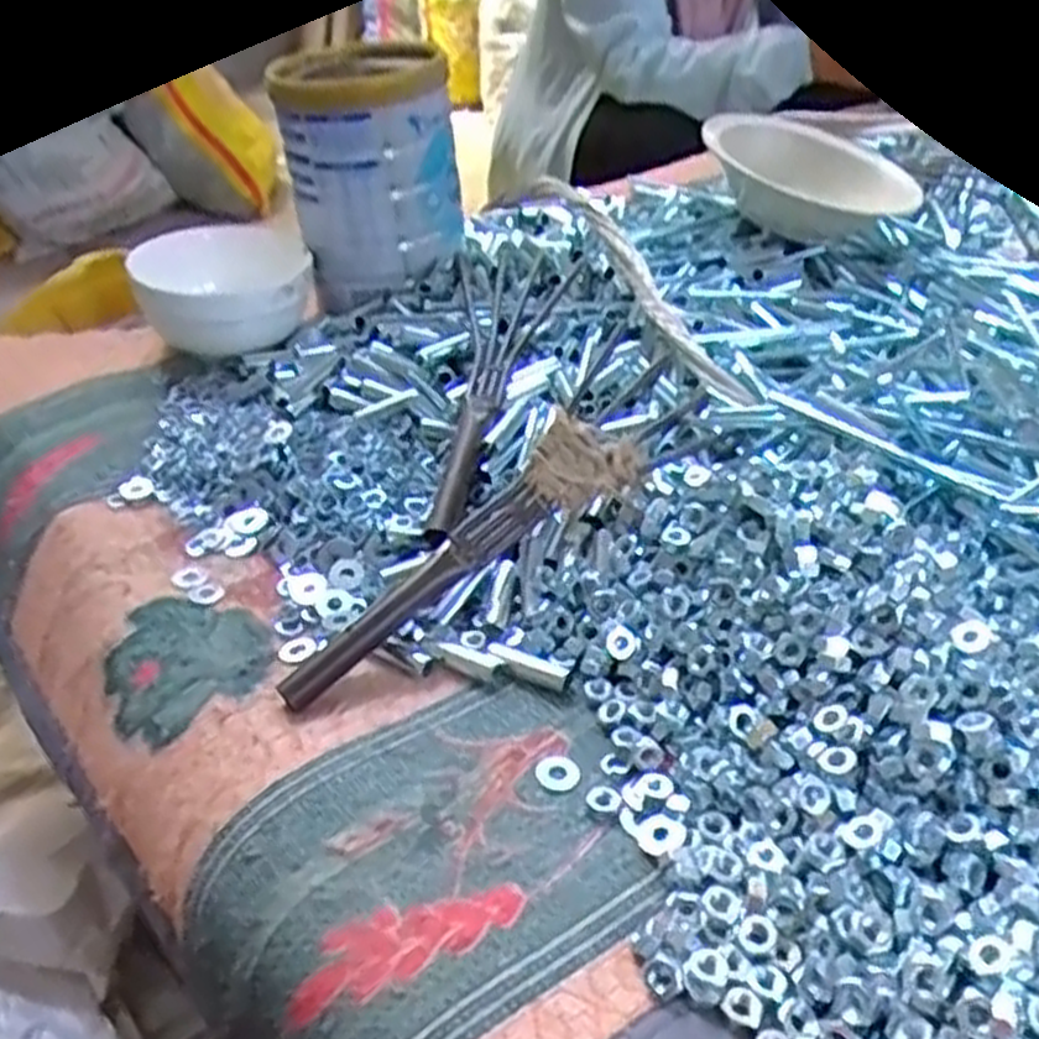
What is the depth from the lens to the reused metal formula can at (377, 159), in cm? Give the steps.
Edge pixels: (345, 44), (403, 285)
Physical size across the view ≈ 19.1 cm
Apparent size = √((403 − 345)² + (285 − 44)²) = 248 px
Focal length ≈ 990 px
Distance = focal length × physical size ÷ apparent size = 990 × 19.1 ÷ 248 = 76.2 cm
